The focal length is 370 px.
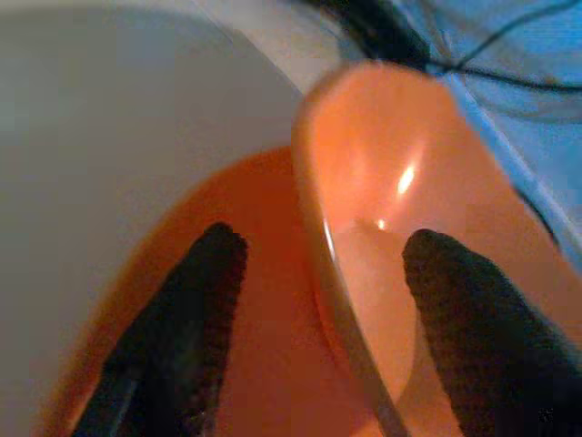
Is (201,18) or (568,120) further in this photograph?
(568,120)

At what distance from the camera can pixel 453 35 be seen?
1.225ft

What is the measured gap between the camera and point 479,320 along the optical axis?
0.214 ft

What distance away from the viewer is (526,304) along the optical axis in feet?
0.218

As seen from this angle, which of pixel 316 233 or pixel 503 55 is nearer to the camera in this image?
pixel 316 233

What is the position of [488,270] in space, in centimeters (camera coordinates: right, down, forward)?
(4.0, 1.0, 7.4)

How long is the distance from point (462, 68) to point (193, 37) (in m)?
0.303

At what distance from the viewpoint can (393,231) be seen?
18.9 centimetres

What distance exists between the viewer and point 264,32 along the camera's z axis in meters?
0.244

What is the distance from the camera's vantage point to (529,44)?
34.9cm

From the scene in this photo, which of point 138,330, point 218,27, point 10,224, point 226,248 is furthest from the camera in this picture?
point 218,27

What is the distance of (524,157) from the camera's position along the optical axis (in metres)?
0.432

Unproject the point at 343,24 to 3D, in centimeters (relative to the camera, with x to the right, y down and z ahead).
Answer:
(4.5, -18.7, 33.8)

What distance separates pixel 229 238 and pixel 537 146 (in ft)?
1.492

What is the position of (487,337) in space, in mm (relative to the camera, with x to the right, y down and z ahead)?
(34, 20, 63)

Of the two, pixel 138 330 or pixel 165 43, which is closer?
pixel 138 330

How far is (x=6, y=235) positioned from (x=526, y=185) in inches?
19.67

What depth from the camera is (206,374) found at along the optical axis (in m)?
0.066

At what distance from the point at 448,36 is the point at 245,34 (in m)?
0.253

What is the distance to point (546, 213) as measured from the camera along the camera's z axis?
1.470 ft

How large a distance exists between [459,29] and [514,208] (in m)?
0.256

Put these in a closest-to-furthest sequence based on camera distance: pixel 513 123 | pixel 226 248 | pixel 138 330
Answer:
pixel 138 330 < pixel 226 248 < pixel 513 123
